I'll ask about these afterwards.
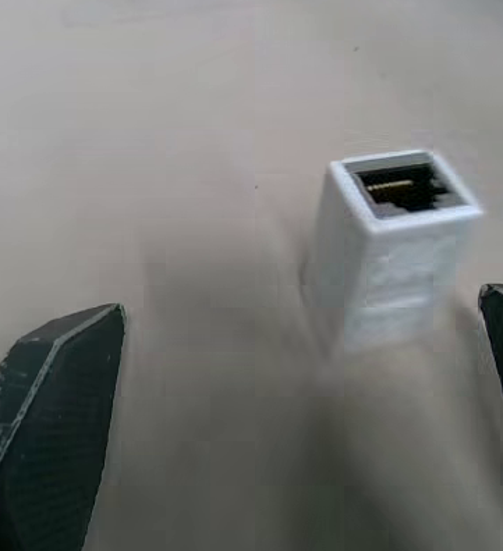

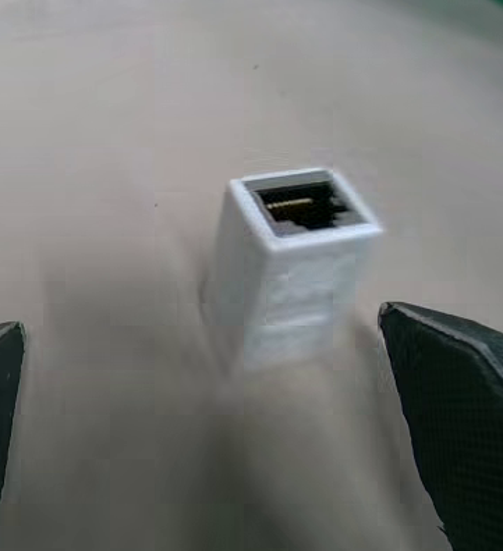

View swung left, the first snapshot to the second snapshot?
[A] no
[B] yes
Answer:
[A]
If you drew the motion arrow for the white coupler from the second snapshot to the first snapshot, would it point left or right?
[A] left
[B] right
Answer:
[B]
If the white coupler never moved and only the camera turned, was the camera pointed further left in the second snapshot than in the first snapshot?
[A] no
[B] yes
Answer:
[A]
